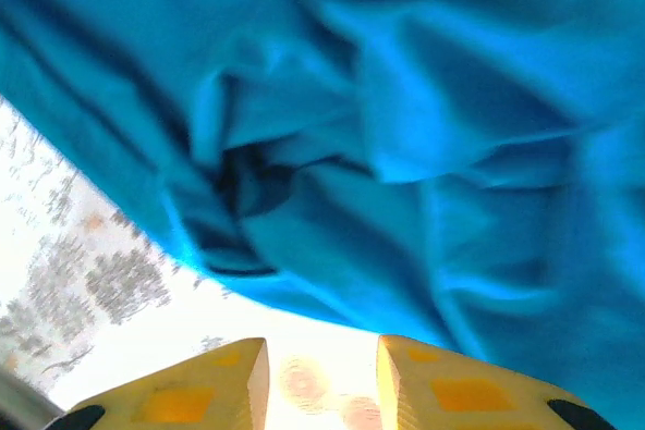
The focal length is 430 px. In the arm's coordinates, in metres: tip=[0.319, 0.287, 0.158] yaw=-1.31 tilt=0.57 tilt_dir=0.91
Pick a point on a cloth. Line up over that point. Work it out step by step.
Cloth: at (393, 135)
Where the gripper would land: (407, 272)
Gap right in the image: about 0.000 m
Gap up in the image: about 0.061 m
Image right, in the arm's axes = (cos(yaw), sin(yaw)) = (cos(-1.31), sin(-1.31)) = (0.258, -0.966)
Image up, in the arm's axes = (-sin(yaw), cos(yaw)) = (0.966, 0.258)
Move = gap right * image right + gap up * image up = 0.000 * (0.258, -0.966) + 0.061 * (0.966, 0.258) = (0.059, 0.016) m
New position = tip + move = (0.319, 0.287) + (0.059, 0.016) = (0.378, 0.303) m
Length of the move = sqrt(0.059^2 + 0.016^2) = 0.061 m
Lined up already (within 0.02 m)? 0.061 >= 0.02, so no
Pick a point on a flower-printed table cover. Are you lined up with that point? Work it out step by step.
Flower-printed table cover: at (76, 302)
Where the gripper would land: (407, 272)
Gap right in the image: about -0.249 m
Gap up in the image: about -0.039 m
Image right, in the arm's axes = (cos(yaw), sin(yaw)) = (cos(-1.31), sin(-1.31)) = (0.258, -0.966)
Image up, in the arm's axes = (-sin(yaw), cos(yaw)) = (0.966, 0.258)
Move = gap right * image right + gap up * image up = -0.249 * (0.258, -0.966) + (-0.039) * (0.966, 0.258) = (-0.102, 0.230) m
New position = tip + move = (0.319, 0.287) + (-0.102, 0.230) = (0.217, 0.517) m
Length of the move = sqrt((-0.102)^2 + 0.230^2) = 0.252 m
Lined up (within 0.02 m)? 0.252 >= 0.02, so no
